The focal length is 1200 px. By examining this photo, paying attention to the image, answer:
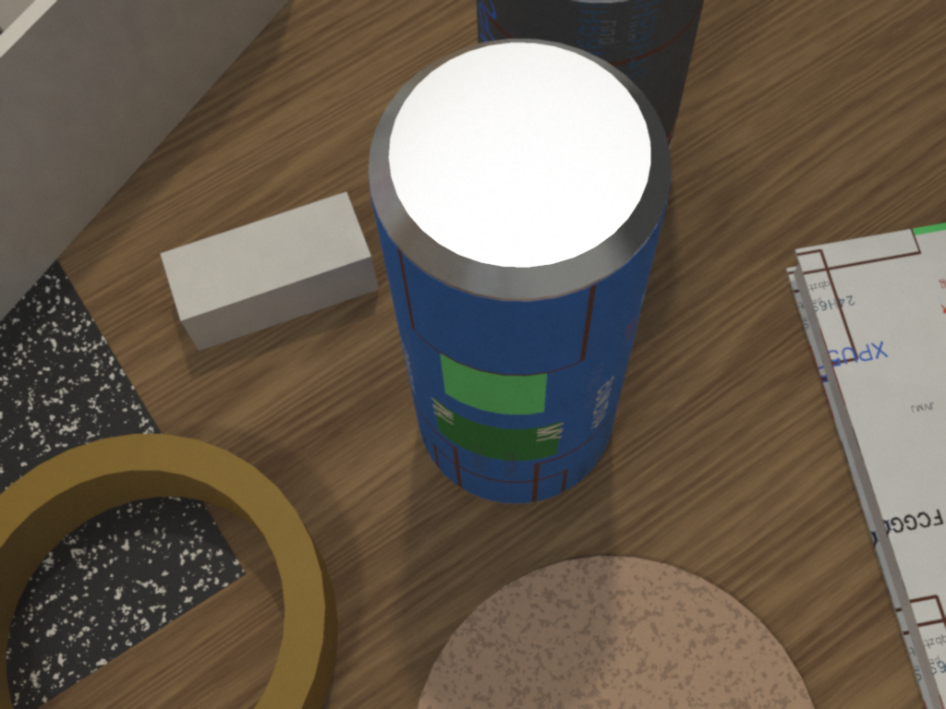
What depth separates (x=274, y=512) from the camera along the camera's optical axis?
29.5 cm

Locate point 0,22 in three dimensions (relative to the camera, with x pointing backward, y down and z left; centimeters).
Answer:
(-38.2, -10.6, 15.1)

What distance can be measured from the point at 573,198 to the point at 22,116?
0.172 metres

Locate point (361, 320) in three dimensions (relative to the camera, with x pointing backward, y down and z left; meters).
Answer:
(-0.342, -0.010, 0.032)

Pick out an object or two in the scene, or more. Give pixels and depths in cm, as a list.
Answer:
- can (518, 255): 19.8 cm

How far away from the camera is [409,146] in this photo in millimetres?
207

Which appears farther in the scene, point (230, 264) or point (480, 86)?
point (230, 264)

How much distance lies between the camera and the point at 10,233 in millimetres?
327

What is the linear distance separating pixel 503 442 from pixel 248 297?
0.093m

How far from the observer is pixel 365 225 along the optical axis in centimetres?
35.4

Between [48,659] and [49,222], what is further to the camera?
[49,222]

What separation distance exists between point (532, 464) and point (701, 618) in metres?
0.062

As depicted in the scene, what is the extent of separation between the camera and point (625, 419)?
12.92 inches

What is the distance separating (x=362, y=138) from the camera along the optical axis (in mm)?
366

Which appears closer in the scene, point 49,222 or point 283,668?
point 283,668

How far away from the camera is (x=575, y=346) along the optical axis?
0.223 m

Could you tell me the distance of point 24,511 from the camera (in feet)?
0.975

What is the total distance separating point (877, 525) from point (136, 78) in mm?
237
